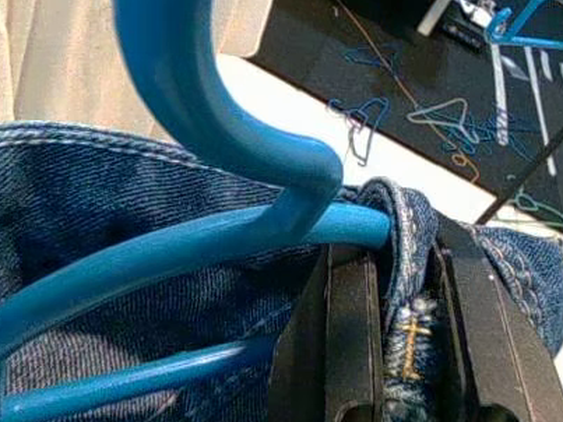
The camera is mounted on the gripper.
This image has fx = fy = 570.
Q: Compare the spot at (59, 412) with the spot at (292, 150): which one is closer to the camera?
A: the spot at (292, 150) B: the spot at (59, 412)
A: A
Q: Estimate the real-world distance between the spot at (365, 123) and the spot at (492, 306).
A: 1421mm B: 842mm C: 2399mm
A: A
Q: Is the spot at (365, 123) nearer the camera than the spot at (421, 266) is?
A: Yes B: No
A: B
Q: Estimate how far from the lens the spot at (302, 204) is.
A: 141mm B: 36mm C: 18mm D: 71mm
A: D
Q: How far away from the viewer does the spot at (355, 365) sit?
A: 119mm B: 69mm C: 207mm D: 40mm
A: B
Q: For this image, determine the depth of the spot at (492, 306).
A: 222mm B: 77mm C: 130mm D: 378mm
A: B
Q: what's the real distance the spot at (355, 365) to the spot at (292, 150)
A: 27mm B: 53mm
A: A
Q: what's the real distance the spot at (421, 266) to the spot at (302, 204)
A: 23mm B: 41mm
A: A
